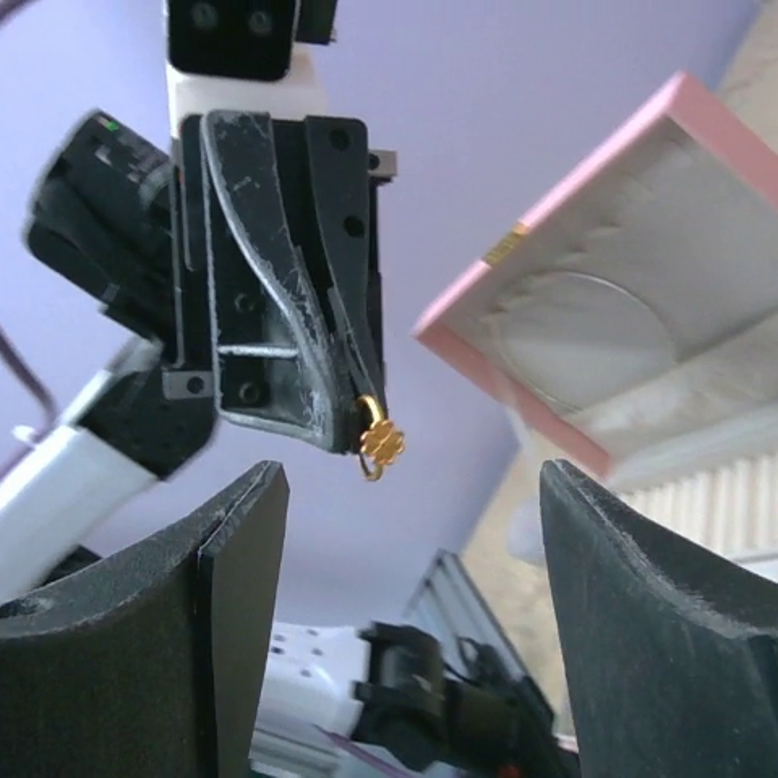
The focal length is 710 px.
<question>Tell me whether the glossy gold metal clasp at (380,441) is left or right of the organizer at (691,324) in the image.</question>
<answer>Left.</answer>
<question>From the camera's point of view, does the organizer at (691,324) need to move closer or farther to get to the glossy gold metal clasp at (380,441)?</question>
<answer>Closer.</answer>
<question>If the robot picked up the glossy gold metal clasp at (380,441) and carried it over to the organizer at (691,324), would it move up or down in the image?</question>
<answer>Up.</answer>
